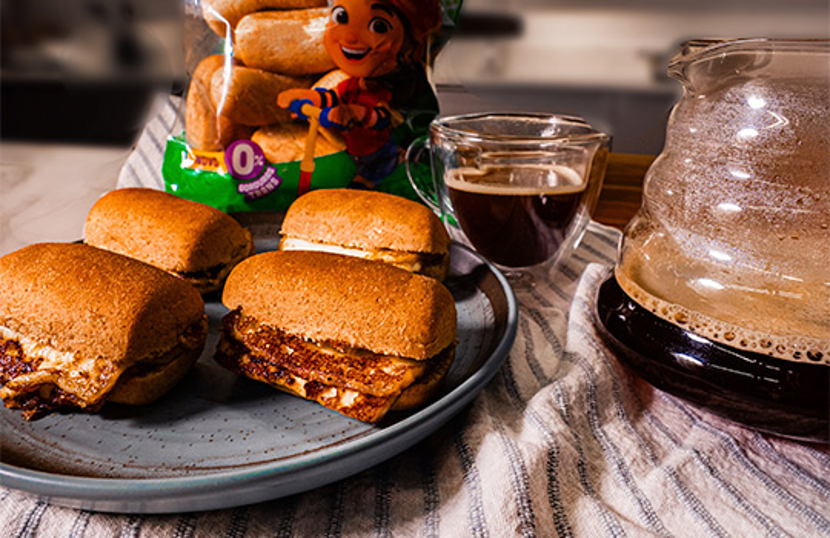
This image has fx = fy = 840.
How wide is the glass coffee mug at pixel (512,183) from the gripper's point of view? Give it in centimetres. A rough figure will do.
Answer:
10 cm, roughly.
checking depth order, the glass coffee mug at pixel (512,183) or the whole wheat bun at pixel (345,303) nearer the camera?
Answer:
The whole wheat bun is the nearer one.
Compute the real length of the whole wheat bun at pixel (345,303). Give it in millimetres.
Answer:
It's about 88 mm long.
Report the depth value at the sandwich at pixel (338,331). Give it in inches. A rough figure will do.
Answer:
About 12 in from the camera.
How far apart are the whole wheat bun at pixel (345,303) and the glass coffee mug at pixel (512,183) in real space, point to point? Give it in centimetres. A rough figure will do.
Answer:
It comes to 15 cm.
